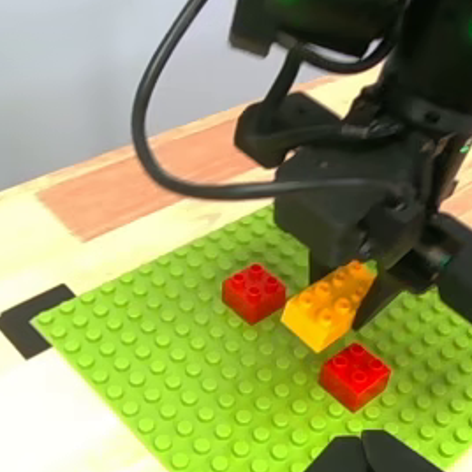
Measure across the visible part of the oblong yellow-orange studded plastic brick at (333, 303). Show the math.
Real size: about 3.3 cm
Edges: (314, 284), (351, 322)
Size in the image = sqrt((351 - 314)^2 + (322 - 284)^2) = 53 px
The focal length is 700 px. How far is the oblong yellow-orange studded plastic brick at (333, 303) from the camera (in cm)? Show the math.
Distance = focal length * real size / size in the image = 700 * 3.3 / 53 = 43.6 cm
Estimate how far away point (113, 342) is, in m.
0.45
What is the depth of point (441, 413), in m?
0.44
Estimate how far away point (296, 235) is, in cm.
33.2
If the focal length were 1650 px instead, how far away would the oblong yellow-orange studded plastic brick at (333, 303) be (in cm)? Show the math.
Distance = focal length * real size / size in the image = 1650 * 3.3 / 53 = 102.7 cm
